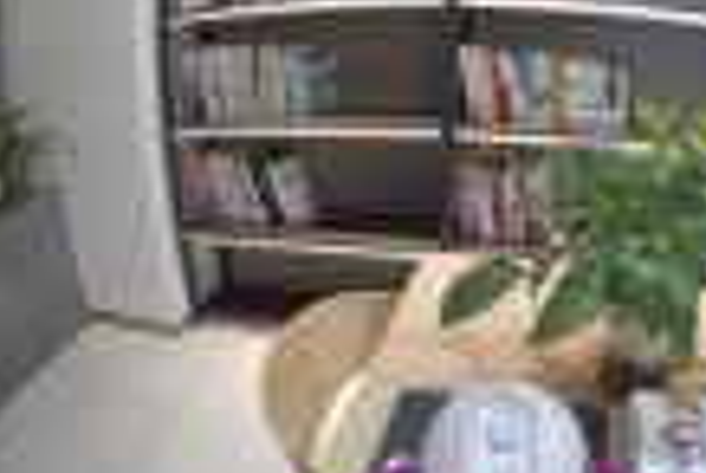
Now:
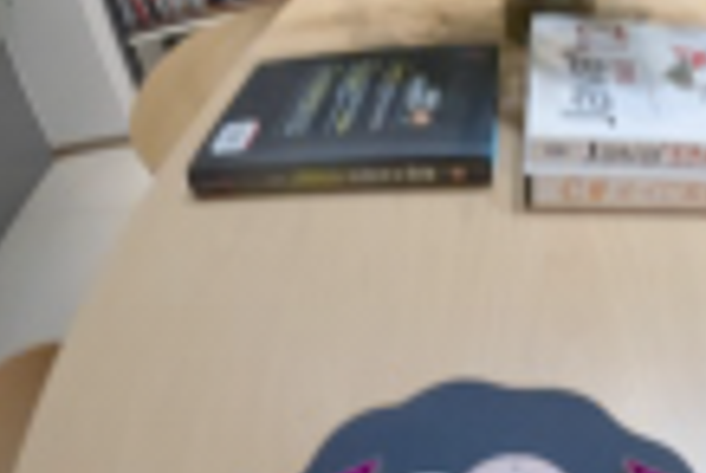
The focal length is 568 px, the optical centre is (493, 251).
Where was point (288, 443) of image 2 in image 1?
out of view
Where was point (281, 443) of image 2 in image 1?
out of view
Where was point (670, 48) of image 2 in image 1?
out of view
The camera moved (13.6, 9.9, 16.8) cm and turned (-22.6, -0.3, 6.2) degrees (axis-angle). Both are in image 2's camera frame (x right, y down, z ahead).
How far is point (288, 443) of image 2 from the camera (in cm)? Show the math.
Match in image 1: out of view, so can't triangulate
Estimated depth ≈ 27.6 cm
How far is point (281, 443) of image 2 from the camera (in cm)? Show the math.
Match in image 1: out of view, so can't triangulate
Estimated depth ≈ 27.6 cm
